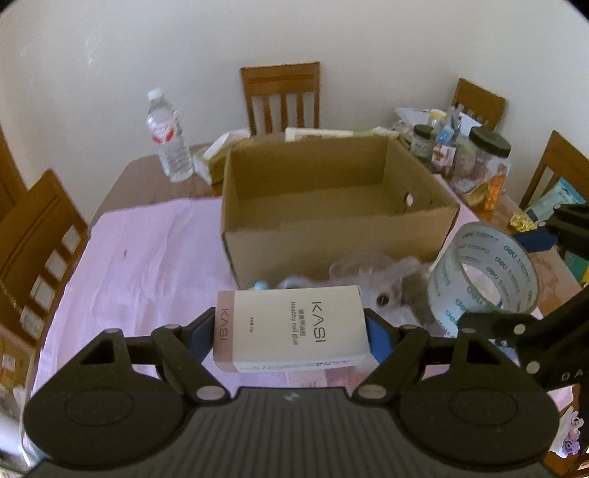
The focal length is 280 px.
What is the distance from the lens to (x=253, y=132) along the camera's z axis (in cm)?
127.9

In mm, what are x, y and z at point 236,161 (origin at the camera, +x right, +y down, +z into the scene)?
(-91, -144, 434)

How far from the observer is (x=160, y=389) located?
0.187 feet

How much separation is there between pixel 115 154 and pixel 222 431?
5.507 ft

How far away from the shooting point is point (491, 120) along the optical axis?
97.5 cm

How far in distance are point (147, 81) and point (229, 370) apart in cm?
145.2

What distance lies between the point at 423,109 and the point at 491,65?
0.523 metres

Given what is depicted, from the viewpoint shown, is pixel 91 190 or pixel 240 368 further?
pixel 91 190

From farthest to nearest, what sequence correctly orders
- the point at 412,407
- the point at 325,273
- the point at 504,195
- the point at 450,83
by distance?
1. the point at 450,83
2. the point at 504,195
3. the point at 325,273
4. the point at 412,407

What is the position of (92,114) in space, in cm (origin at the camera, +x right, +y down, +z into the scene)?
(-108.6, -72.7, 107.5)

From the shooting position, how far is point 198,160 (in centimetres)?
54.3

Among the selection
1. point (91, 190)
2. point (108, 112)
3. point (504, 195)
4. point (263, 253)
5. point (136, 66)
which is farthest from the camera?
point (91, 190)

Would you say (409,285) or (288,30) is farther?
(288,30)

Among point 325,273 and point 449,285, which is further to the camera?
point 325,273

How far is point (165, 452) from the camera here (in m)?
0.037

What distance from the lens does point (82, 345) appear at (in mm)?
281

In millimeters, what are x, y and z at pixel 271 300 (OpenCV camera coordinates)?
(-10, 26, 133)

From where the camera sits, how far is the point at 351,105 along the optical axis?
1284 millimetres

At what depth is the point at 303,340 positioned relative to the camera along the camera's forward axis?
121 mm

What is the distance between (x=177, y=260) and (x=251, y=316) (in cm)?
30.4

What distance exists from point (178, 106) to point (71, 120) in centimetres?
68.4

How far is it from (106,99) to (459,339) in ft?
5.337

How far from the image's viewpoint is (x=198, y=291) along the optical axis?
1.148ft
